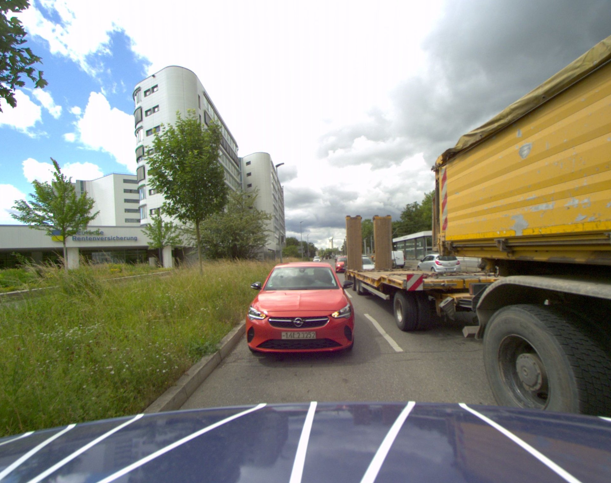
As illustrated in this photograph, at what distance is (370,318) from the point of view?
7.41 metres

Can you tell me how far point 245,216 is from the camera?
22093mm

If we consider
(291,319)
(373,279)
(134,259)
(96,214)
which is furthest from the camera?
(134,259)

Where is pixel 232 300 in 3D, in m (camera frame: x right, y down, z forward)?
(-1.79, 1.49, 7.24)

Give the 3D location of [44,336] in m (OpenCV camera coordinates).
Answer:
(-4.54, 1.66, 5.13)

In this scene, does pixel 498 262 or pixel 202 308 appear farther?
pixel 202 308

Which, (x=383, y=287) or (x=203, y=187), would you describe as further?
(x=203, y=187)

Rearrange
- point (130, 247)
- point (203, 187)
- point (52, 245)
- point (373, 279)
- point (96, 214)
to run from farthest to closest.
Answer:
1. point (130, 247)
2. point (52, 245)
3. point (96, 214)
4. point (203, 187)
5. point (373, 279)

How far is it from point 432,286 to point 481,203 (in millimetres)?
3253

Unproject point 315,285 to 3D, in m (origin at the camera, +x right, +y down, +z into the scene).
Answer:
(0.23, 0.94, 6.09)

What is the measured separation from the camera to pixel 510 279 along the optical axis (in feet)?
7.71

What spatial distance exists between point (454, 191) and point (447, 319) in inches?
96.4

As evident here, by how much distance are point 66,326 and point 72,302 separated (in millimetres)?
1614

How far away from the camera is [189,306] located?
6.22 metres

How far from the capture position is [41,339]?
4.82 m

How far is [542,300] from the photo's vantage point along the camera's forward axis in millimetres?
2119

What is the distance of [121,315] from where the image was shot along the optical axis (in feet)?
18.5

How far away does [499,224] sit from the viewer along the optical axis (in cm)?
232

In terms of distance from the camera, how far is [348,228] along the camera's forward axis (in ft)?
47.0

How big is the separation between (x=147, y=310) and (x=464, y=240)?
19.7 ft

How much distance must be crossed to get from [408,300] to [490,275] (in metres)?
2.41

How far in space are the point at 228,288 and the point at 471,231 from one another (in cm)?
688

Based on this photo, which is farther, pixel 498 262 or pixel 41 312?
pixel 41 312
